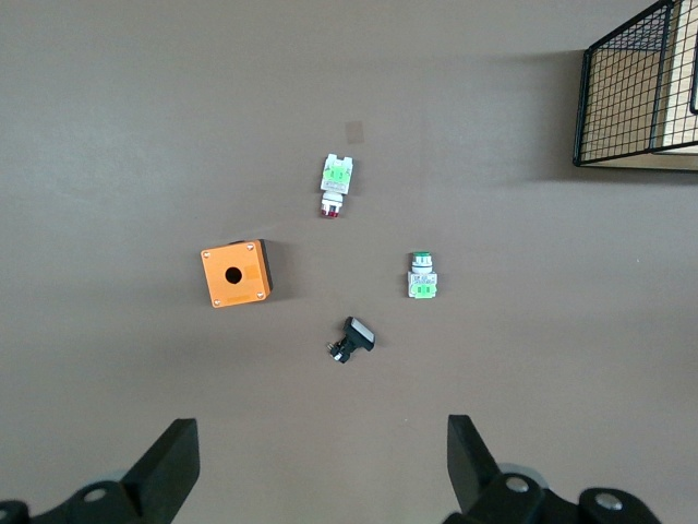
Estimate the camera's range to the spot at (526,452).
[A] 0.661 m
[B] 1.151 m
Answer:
A
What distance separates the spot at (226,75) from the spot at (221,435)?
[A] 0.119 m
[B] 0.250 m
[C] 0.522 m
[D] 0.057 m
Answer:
C
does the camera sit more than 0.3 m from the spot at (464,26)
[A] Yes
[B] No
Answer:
A
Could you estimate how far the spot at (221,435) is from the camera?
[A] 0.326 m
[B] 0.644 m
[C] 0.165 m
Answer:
B
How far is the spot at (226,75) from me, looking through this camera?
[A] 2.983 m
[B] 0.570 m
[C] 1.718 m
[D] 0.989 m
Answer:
B
